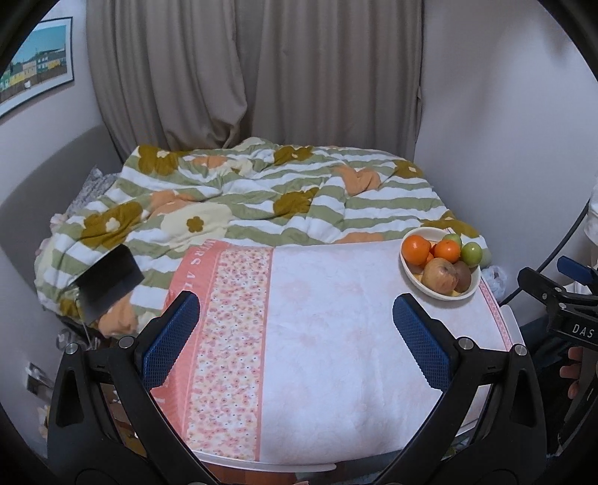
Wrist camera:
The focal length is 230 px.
measured depth of the striped flowered quilt at (x=261, y=200) (cm):
90.6
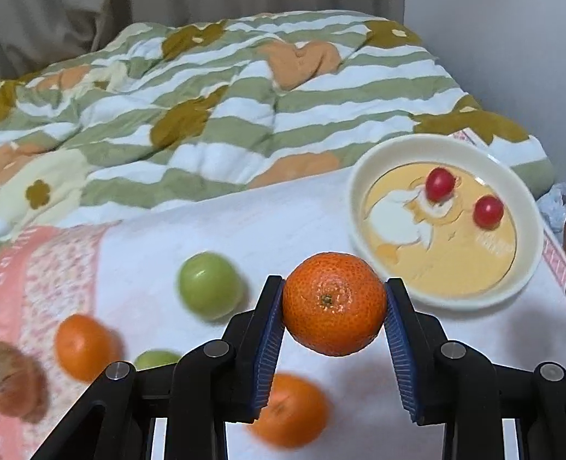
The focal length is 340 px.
measured depth of the orange mandarin at (x=334, y=304) (cm):
9.9
